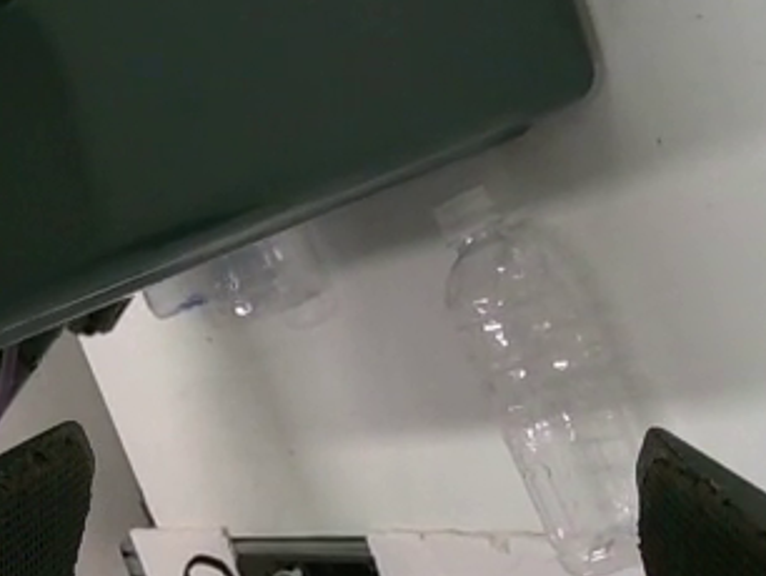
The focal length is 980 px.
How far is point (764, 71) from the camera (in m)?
0.42
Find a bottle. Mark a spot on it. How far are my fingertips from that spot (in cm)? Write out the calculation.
Where the fingertips would meet: at (361, 442), depth ~ 14.9 cm
Bottle: at (529, 324), depth ~ 51.8 cm
Ahead = object depth - fingertip depth = 51.8 - 14.9 = 36.9 cm
Right of the fingertips ~ 7.3 cm
Down from the fingertips ~ -2.1 cm
Distance = sqrt(ahead**2 + right**2 + down**2) = sqrt(36.9**2 + 7.3**2 + (-2.1)**2) = 37.7 cm
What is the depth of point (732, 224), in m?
0.45
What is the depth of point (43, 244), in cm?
25.9
